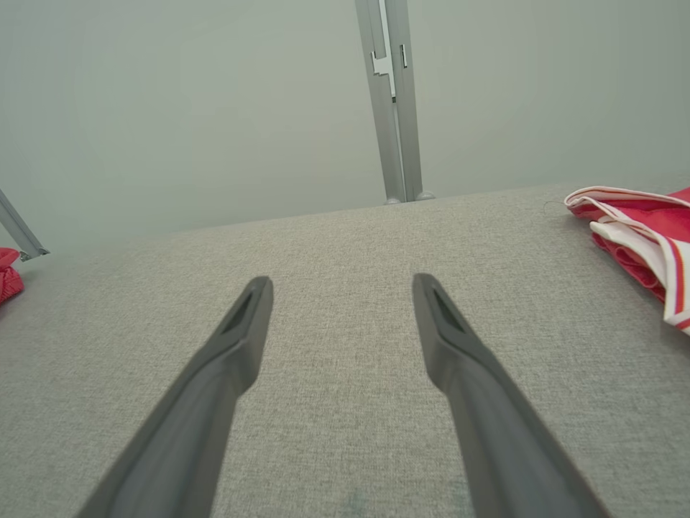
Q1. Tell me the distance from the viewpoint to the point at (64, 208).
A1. 83.8cm

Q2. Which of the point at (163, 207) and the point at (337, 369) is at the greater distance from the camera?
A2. The point at (163, 207)

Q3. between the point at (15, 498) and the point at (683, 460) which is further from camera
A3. The point at (15, 498)

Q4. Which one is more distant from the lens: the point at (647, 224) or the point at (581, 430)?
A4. The point at (647, 224)

